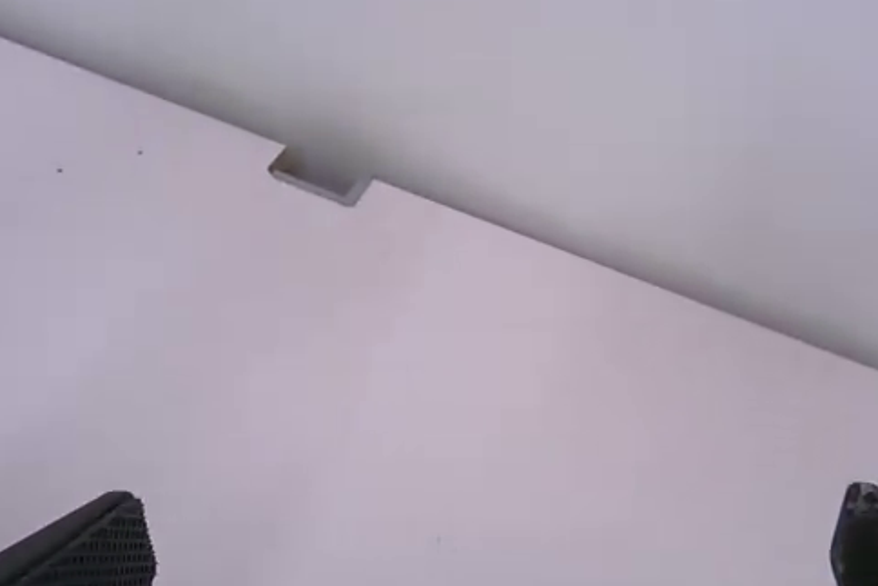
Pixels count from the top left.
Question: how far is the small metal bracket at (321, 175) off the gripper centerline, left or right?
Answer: Best guess: 12 cm left.

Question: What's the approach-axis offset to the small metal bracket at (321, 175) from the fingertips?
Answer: 41 cm along the approach axis.

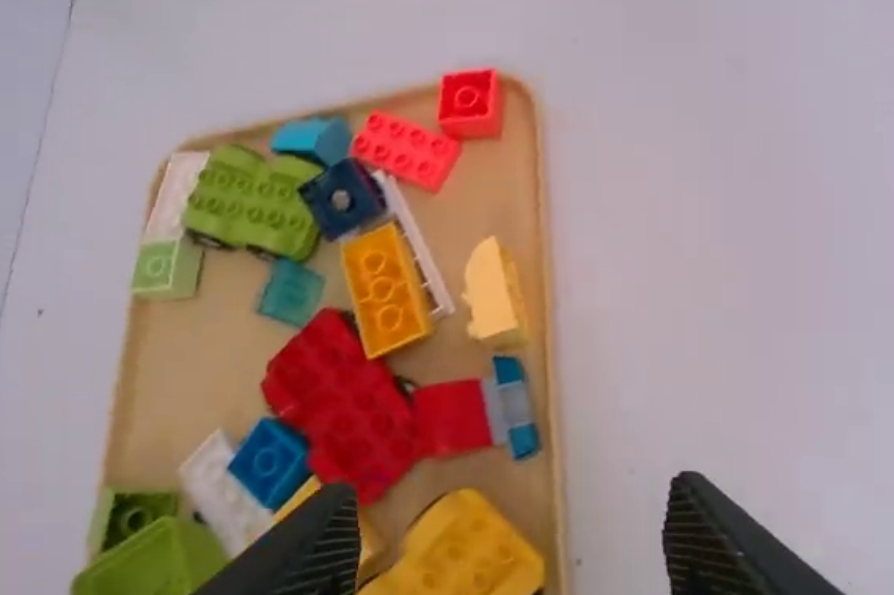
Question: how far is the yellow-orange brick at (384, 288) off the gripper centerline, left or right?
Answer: Best guess: 6 cm left.

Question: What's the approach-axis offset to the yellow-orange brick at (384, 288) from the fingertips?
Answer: 21 cm along the approach axis.

